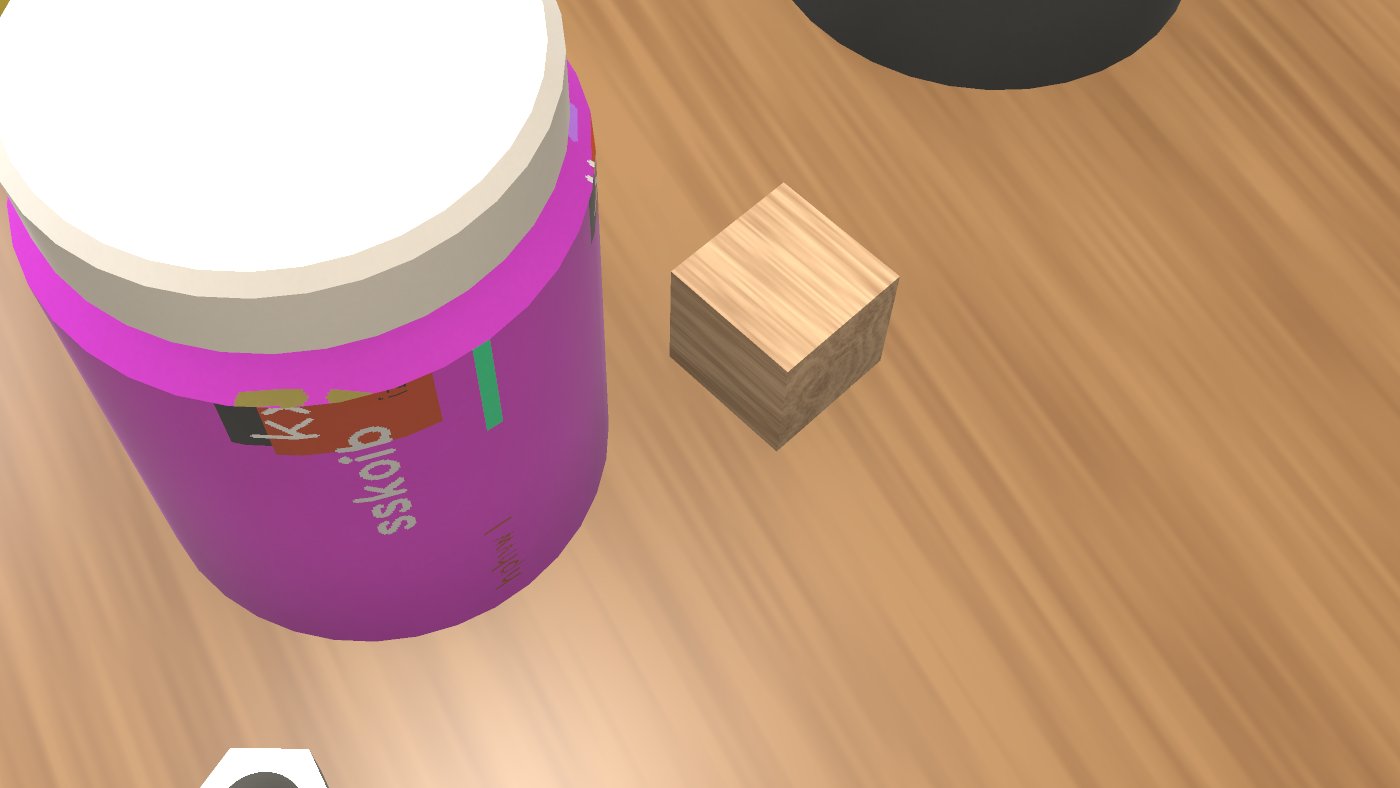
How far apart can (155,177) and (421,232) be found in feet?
0.097

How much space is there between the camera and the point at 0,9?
266mm

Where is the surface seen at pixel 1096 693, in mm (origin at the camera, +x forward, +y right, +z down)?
(250, 61, 46)

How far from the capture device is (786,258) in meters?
0.259

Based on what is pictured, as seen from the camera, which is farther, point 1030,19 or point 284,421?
point 1030,19

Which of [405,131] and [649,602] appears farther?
[649,602]

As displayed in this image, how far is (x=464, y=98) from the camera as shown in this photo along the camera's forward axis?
182 mm

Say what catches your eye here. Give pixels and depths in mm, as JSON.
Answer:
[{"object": "jar", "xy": [324, 285], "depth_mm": 171}]

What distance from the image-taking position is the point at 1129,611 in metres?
0.257

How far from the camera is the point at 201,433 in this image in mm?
192

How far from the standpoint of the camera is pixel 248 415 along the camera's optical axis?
18.6 cm

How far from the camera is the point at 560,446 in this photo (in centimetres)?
22.8

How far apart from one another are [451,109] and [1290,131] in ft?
0.617

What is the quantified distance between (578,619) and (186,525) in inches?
2.42

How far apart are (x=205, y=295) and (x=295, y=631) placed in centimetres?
8.9

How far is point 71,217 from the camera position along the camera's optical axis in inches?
6.78

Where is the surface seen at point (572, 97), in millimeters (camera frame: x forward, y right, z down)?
(206, -16, -37)

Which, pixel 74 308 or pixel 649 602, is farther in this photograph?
pixel 649 602
